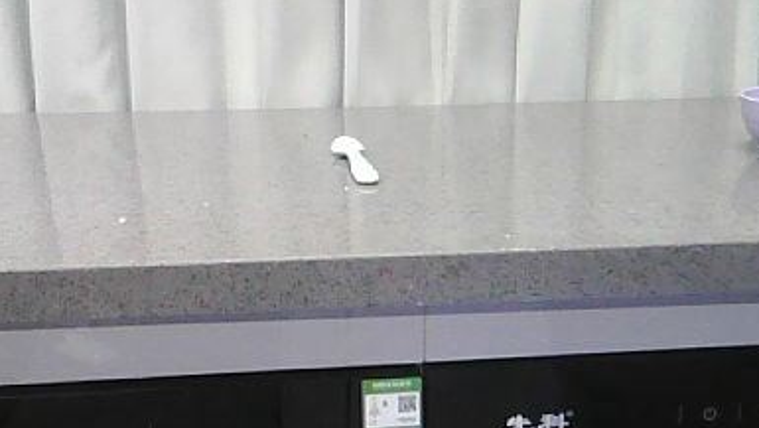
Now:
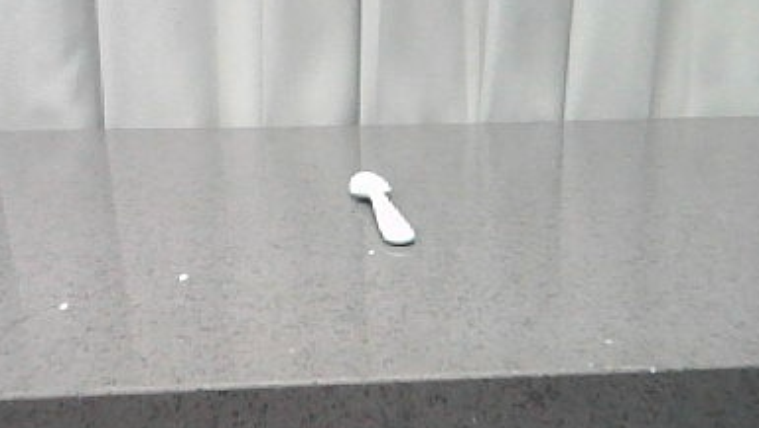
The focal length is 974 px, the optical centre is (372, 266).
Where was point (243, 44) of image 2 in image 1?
[246, 41]
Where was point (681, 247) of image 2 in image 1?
[578, 184]
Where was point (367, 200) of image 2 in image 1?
[345, 156]
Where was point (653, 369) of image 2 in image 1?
[533, 250]
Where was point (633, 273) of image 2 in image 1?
[538, 199]
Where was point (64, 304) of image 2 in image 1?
[121, 219]
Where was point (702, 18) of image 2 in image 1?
[628, 18]
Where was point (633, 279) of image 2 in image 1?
[537, 203]
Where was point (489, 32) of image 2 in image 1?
[450, 30]
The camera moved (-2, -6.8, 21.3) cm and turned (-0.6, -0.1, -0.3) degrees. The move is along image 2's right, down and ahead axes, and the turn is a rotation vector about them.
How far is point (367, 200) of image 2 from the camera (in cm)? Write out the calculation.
In image 1: (345, 156)
Lens distortion: small
Corrected for the turn = (345, 156) rotated by (0.6, 0.1, 0.3) degrees = (347, 146)
Parallax in y = 146 - 200 = -54 px
Pixels from centre = 146 - 266 = -120 px
Depth = (focal length * move down - pixels from centre * move ahead) / parallax = (974 * (-6.8) - (-120) * 21.3) / (-54) = (-6623.2 - (-2556)) / (-54) = -4067.2 / (-54) = 75.3 cm
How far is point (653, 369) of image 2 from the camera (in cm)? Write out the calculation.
In image 1: (533, 250)
Lens distortion: small
Corrected for the turn = (533, 250) rotated by (0.6, 0.1, 0.3) degrees = (535, 241)
Parallax in y = 241 - 369 = -128 px
Pixels from centre = 241 - 266 = -25 px
Depth = (focal length * move down - pixels from centre * move ahead) / parallax = (974 * (-6.8) - (-25) * 21.3) / (-128) = (-6623.2 - (-532.5)) / (-128) = -6090.7 / (-128) = 47.6 cm
